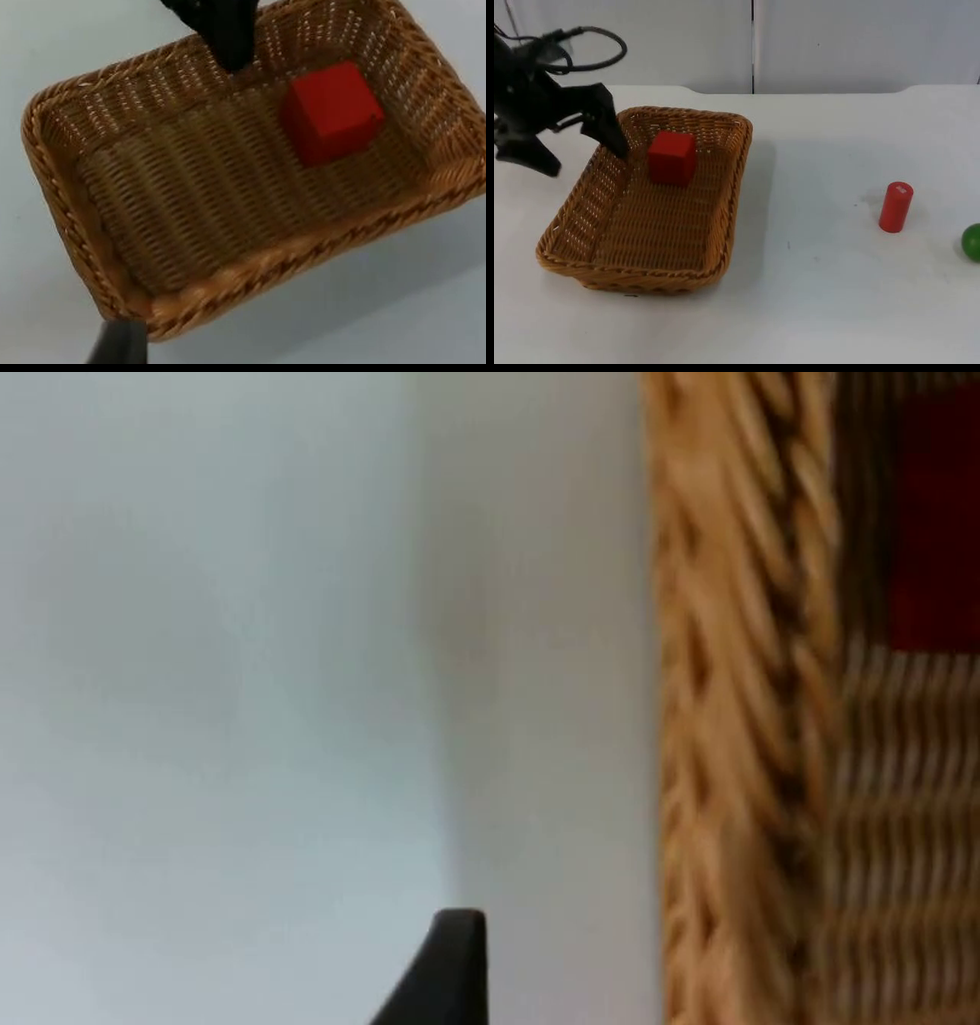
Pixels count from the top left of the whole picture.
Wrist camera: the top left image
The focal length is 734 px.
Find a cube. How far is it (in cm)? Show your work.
Pixel: (333, 112)
Edge pixels: (286, 133), (373, 94)
Apparent size = √((373 - 286)² + (133 - 94)²) = 95 px
Physical size ≈ 6.7 cm
Distance = focal length · physical size / apparent size = 734 · 6.7 / 95 = 51.8 cm
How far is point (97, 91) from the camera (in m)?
0.523
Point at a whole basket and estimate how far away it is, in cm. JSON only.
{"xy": [149, 221], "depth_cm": 52.8}
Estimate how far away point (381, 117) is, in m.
0.506
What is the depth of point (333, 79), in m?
0.517
